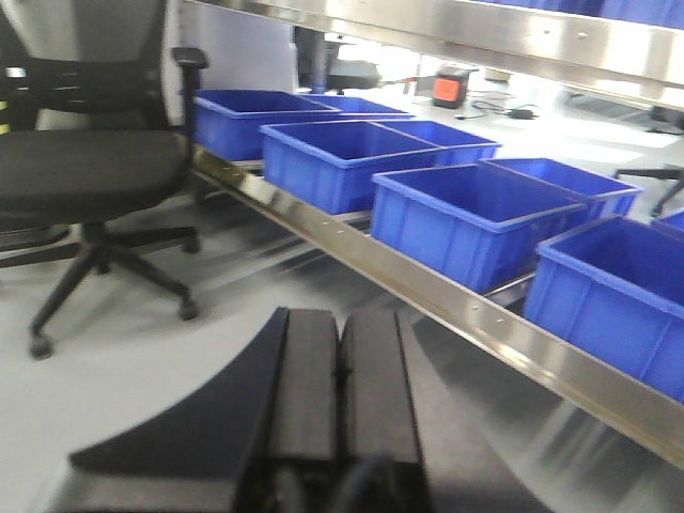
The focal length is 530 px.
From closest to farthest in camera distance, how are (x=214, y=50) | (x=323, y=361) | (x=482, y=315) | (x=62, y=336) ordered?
(x=323, y=361), (x=482, y=315), (x=62, y=336), (x=214, y=50)

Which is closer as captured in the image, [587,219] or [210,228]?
[587,219]

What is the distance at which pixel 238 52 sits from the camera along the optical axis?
2.134 metres

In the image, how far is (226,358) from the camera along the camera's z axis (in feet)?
4.575

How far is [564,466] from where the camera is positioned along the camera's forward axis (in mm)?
1199

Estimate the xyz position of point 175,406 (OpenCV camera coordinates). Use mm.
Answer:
(-24, 27, 81)

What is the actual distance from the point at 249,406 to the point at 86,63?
1749 mm

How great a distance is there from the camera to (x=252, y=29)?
84.44 inches

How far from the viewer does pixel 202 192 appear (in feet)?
7.292

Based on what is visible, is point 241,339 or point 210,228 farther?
point 210,228

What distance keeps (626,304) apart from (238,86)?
1.723 metres

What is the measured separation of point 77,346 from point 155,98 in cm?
77.3

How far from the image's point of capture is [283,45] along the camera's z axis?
2.279 m

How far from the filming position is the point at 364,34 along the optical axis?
47.29 inches

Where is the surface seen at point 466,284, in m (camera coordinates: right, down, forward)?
(0.287, 0.113, 1.130)

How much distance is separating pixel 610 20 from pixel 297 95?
144.0 centimetres

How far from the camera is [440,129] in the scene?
2.039 m

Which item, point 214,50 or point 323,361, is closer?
point 323,361

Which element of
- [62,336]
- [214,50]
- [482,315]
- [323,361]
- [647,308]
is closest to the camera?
[323,361]

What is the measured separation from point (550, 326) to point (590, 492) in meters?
0.423

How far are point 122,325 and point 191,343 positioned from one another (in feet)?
0.710

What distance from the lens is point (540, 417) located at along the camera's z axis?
133.7 cm

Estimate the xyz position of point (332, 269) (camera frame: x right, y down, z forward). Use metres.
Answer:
(0.000, 0.134, 1.861)
